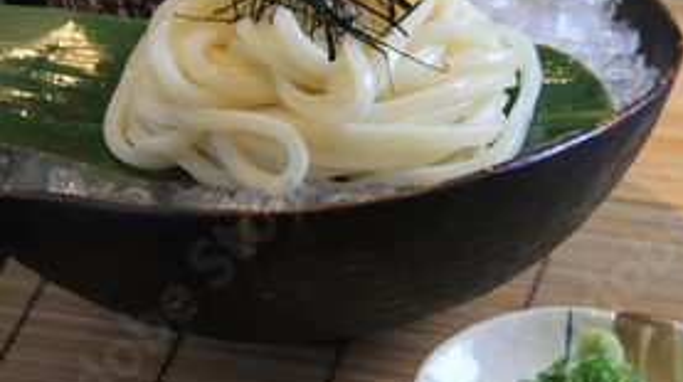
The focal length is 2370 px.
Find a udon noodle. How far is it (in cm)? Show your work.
Location: (321, 87)
Edge pixels: (114, 97), (538, 77)
Apparent span = √((538 − 114)² + (97 − 77)²) = 424 px
True span ≈ 11.9 cm
Depth = focal length × true span ÷ apparent span = 2370 × 11.9 ÷ 424 = 66.5 cm
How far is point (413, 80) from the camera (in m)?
0.678
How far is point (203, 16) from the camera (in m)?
0.690
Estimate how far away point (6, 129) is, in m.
0.680
